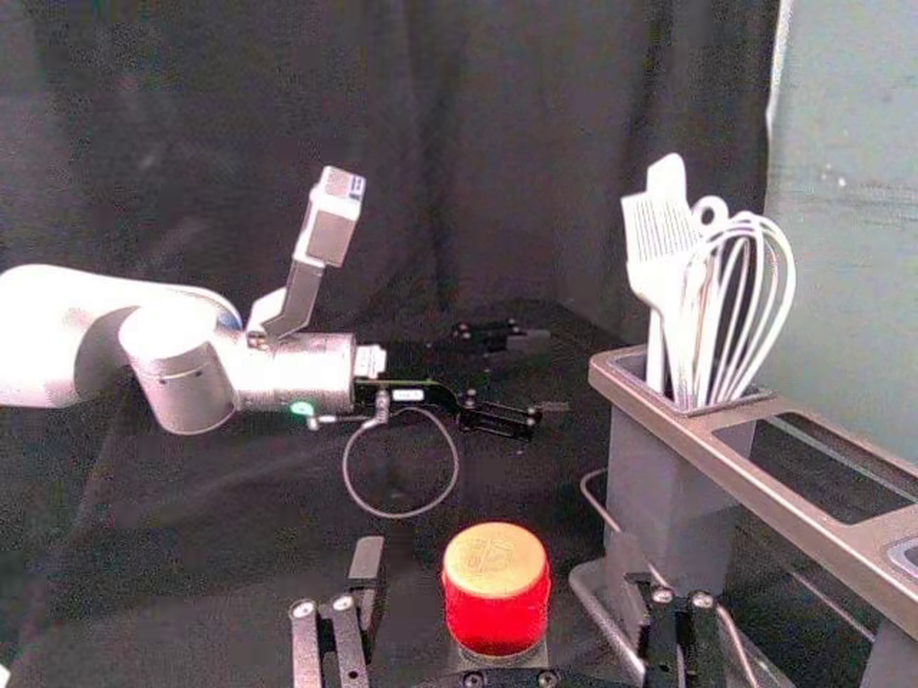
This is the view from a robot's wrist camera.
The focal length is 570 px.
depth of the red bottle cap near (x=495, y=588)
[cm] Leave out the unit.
14.8
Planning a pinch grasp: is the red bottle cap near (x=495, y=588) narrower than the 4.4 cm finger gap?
yep
